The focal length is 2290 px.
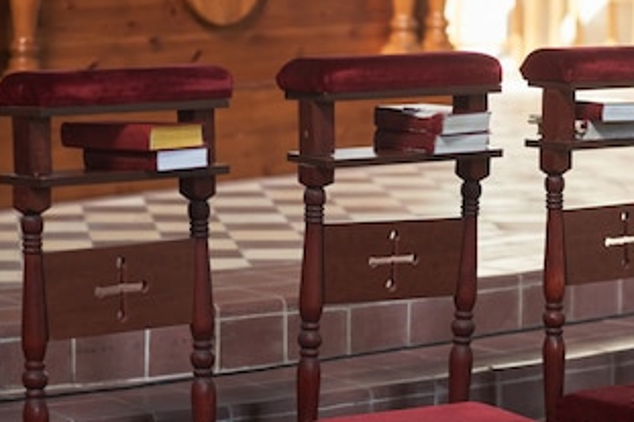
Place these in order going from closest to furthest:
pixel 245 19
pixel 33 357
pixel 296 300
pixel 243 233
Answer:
pixel 33 357 < pixel 296 300 < pixel 243 233 < pixel 245 19

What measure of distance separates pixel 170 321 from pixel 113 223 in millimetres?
2372

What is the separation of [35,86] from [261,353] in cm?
141

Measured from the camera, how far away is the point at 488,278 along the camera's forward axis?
20.8ft

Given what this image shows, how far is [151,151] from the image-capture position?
4.79m

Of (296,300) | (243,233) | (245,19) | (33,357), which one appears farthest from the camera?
(245,19)

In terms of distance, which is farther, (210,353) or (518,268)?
(518,268)

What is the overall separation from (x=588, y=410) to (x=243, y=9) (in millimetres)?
3307

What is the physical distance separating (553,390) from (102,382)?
1.11 meters

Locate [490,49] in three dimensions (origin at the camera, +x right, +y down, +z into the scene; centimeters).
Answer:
(100, -93, 1333)

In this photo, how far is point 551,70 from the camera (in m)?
5.43

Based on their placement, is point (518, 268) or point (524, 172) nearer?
point (518, 268)

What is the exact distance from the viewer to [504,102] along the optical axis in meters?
10.8

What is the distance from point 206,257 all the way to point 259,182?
338 centimetres

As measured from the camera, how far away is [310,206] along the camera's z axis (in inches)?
200

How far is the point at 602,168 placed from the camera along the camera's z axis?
8.74 m

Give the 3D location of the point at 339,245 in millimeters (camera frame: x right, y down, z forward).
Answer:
(50, 78, 5141)

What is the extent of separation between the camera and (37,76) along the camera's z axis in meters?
4.72

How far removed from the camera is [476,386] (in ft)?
19.2

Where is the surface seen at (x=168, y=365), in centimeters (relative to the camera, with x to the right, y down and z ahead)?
(-37, 39, 573)

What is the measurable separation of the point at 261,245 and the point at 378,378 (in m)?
1.10

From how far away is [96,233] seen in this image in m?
7.03
